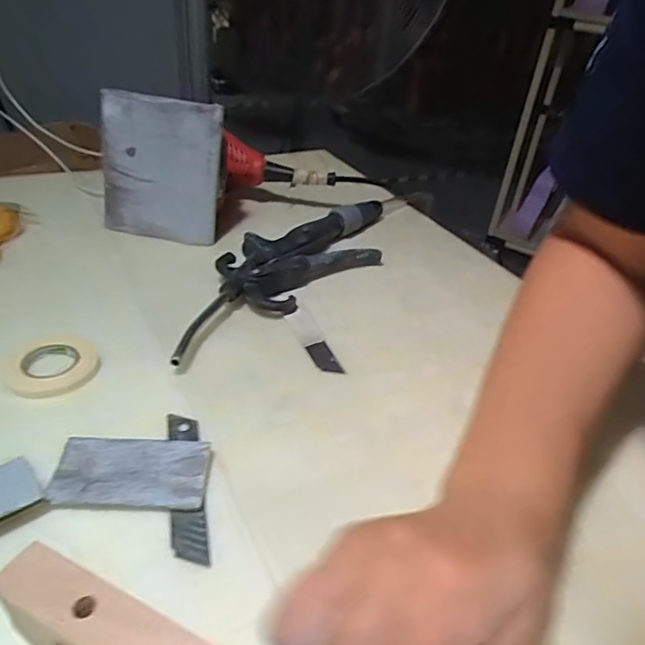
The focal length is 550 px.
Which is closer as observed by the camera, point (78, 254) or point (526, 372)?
point (526, 372)

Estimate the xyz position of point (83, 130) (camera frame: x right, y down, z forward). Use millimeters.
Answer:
(-334, -268, 764)

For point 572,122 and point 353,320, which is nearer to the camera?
point 572,122

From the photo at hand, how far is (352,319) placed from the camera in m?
0.443

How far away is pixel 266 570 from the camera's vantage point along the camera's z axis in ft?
0.839

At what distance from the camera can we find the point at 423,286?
1.618ft

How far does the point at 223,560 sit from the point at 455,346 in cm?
23.7

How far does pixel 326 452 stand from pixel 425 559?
5.87 inches

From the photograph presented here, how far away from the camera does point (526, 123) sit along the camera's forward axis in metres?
1.727

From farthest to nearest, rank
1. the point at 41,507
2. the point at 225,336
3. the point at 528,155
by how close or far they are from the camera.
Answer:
the point at 528,155
the point at 225,336
the point at 41,507

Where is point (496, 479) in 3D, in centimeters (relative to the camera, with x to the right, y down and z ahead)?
(7.4, 6.7, 23.5)

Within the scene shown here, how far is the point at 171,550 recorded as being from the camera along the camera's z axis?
0.860 ft

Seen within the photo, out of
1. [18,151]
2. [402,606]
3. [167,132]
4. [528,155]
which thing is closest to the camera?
[402,606]

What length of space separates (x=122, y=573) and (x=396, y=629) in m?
0.149

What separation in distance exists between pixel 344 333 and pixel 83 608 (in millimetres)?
279

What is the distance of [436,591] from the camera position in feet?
0.540

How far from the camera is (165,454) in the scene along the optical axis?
301mm

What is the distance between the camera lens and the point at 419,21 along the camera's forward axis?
7.307 ft

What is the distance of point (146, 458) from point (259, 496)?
2.59 inches

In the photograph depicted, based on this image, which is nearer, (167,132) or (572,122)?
(572,122)

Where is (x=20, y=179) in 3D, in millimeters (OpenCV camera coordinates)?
(-328, -155, 595)

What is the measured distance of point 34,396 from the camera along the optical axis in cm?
33.5
